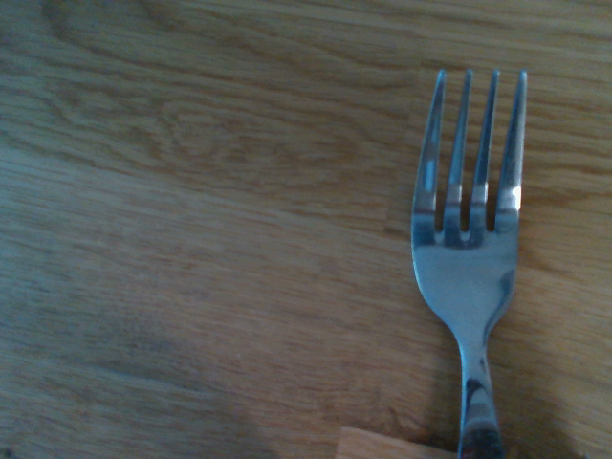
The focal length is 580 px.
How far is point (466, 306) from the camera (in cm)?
15.8
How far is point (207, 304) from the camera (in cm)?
16.2
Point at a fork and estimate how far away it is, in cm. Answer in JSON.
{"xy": [464, 268], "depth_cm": 16.0}
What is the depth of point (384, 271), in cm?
16.4
